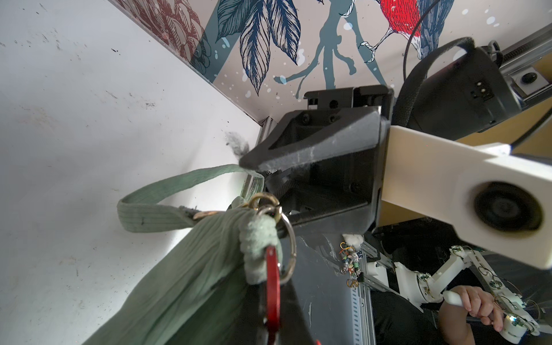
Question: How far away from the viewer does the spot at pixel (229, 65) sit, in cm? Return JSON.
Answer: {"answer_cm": 61.4}

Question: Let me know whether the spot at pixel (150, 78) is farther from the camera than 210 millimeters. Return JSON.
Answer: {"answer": true}

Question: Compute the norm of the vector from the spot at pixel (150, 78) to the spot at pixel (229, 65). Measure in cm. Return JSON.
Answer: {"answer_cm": 23.9}

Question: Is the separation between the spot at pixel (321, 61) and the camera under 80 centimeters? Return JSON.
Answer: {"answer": true}

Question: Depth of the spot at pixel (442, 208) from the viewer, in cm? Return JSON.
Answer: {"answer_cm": 10.8}

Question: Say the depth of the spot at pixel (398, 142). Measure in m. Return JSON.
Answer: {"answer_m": 0.122}

